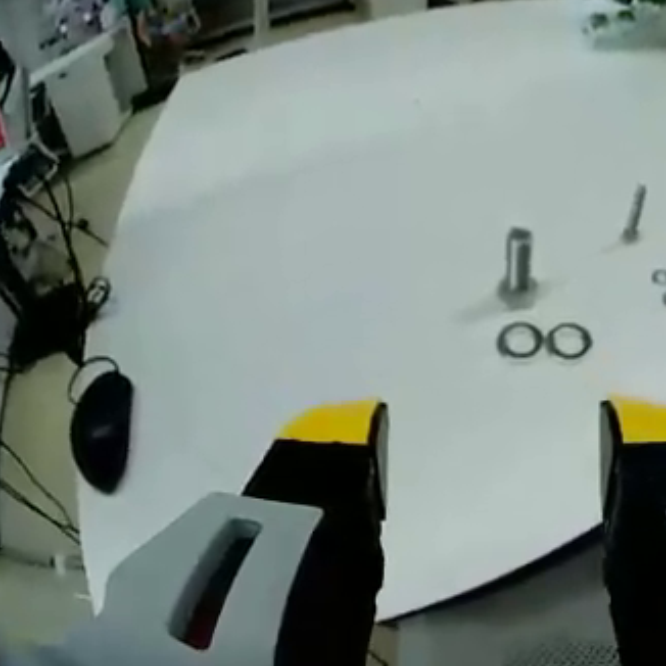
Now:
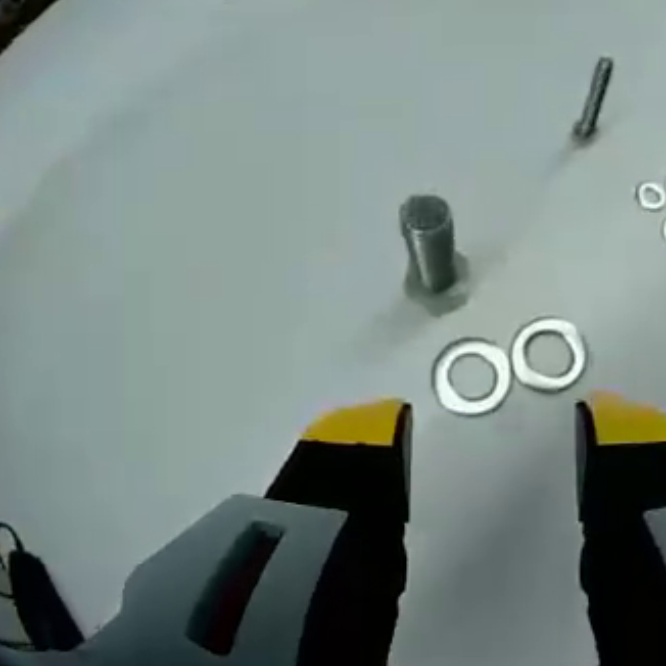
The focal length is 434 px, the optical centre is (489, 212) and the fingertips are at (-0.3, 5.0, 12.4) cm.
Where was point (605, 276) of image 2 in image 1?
[619, 311]
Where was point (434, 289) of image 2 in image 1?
[514, 289]
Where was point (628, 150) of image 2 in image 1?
[657, 249]
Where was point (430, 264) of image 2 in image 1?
[516, 269]
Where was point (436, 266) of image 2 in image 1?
[519, 273]
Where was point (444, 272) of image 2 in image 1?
[522, 280]
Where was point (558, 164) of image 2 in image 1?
[608, 248]
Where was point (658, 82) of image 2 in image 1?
out of view
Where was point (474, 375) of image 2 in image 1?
[523, 342]
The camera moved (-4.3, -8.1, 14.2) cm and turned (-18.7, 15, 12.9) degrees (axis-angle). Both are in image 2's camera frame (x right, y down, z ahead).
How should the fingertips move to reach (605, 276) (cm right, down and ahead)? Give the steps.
Match in image 1: (619, 311)
Lens distortion: small
With the camera's turn undone = (619, 311) rotated by (18.7, -15, -12.9) degrees = (503, 149)
Disparity in y = 149 − 276 = -127 px
Pixels from centre = 149 − 212 = -63 px
Depth = (focal length × move down − pixels from centre × move ahead) / disparity = (434 × (-8.1) − (-63) × 14.2) / (-127) = (-3515.4 − (-894.6)) / (-127) = -2620.8 / (-127) = 20.6 cm
Right of the camera ≈ 5.7 cm
Down from the camera ≈ 3.2 cm
From the fingertips = (right, down, depth) − fingertips = (5.7, 3.2, 20.6) − (-0.3, 5.0, 12.4) = (6.0, -1.8, 8.2) cm
Is that point where the fingertips would close? no
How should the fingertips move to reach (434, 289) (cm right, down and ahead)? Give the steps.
Match in image 1: (514, 289)
Lens distortion: small
With the camera's turn undone = (514, 289) rotated by (18.7, -15, -12.9) degrees = (400, 152)
Disparity in y = 152 − 289 = -137 px
Pixels from centre = 152 − 212 = -60 px
Depth = (focal length × move down − pixels from centre × move ahead) / disparity = (434 × (-8.1) − (-60) × 14.2) / (-137) = (-3515.4 − (-852)) / (-137) = -2663.4 / (-137) = 19.4 cm
Right of the camera = (x − centre x) × depth / focal length = (434 − 489) × 19.4 / 434 = -2.5 cm
Down from the camera = (y − centre y) × depth / focal length = (289 − 212) × 19.4 / 434 = 3.4 cm
From the fingertips = (right, down, depth) − fingertips = (-2.5, 3.4, 19.4) − (-0.3, 5.0, 12.4) = (-2.2, -1.6, 7.0) cm
Is that point where the fingertips would close? no
